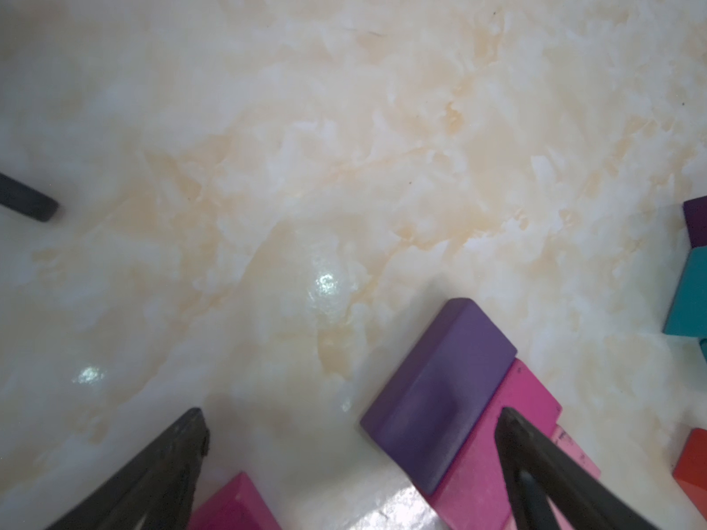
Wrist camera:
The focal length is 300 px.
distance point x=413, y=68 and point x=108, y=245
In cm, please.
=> around 14.2 centimetres
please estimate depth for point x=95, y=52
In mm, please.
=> around 104 millimetres
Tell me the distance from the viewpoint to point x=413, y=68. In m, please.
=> around 0.139 metres
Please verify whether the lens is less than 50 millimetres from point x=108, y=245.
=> no
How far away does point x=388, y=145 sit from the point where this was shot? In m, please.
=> around 0.130 metres
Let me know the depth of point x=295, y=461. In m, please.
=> around 0.105 metres
